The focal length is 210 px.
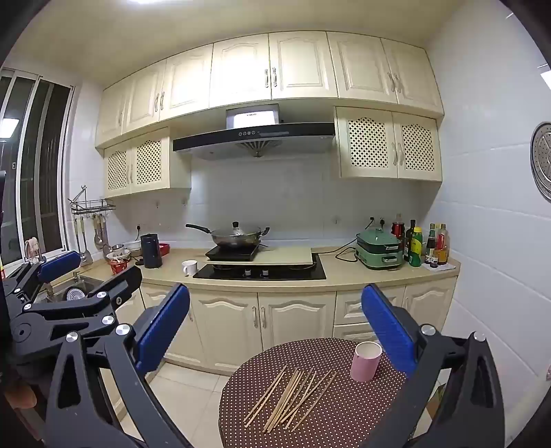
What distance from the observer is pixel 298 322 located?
103.1 centimetres

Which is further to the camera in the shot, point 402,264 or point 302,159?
point 302,159

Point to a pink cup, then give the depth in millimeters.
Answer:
[366, 360], 439 millimeters

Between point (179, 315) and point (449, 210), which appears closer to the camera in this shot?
point (179, 315)

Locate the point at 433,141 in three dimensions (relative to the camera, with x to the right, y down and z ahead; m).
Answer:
(1.030, -0.543, 1.015)

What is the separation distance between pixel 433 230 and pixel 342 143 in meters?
0.769

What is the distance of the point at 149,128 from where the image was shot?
115.4 cm

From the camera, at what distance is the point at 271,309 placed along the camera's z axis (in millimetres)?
1032

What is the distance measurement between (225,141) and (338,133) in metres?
0.627

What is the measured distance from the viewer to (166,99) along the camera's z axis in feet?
3.460

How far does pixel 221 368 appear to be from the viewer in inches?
45.39

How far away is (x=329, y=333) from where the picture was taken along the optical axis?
1025 millimetres

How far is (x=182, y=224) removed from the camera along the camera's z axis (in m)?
1.621

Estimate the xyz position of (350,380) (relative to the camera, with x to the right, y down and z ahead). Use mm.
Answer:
(222, 457, 471)

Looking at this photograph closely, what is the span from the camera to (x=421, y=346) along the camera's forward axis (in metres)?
0.063

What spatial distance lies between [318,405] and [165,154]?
4.944 ft

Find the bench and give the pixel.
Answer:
(331, 431)

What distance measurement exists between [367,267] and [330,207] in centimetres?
51.4
